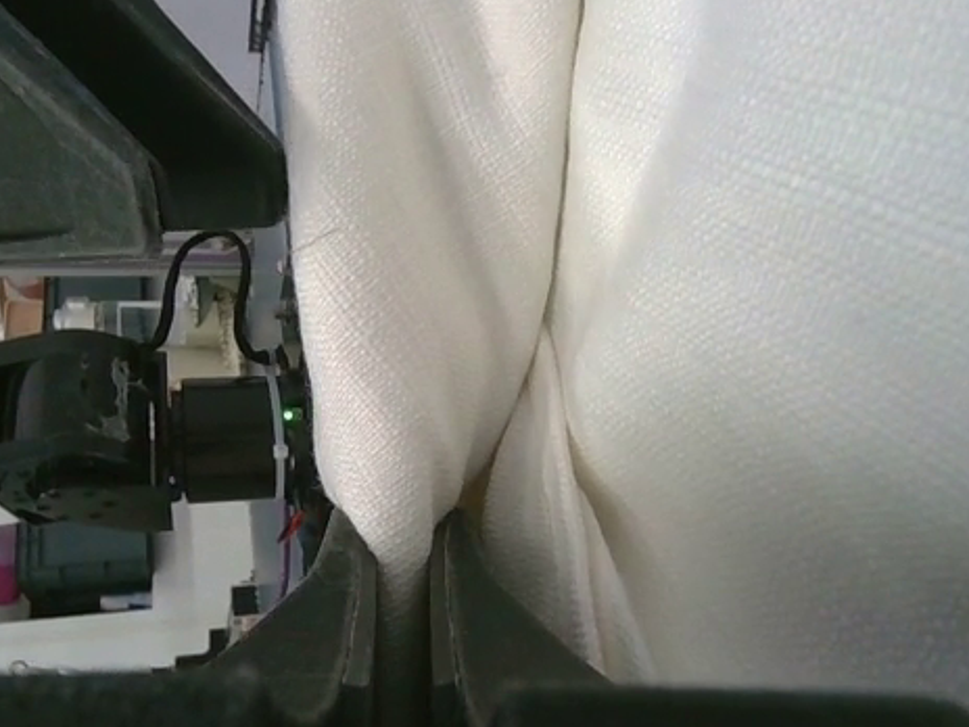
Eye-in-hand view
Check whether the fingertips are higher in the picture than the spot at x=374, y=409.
No

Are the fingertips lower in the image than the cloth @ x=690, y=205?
Yes

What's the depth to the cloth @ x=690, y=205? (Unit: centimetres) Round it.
10 centimetres

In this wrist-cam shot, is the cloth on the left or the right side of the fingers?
Right

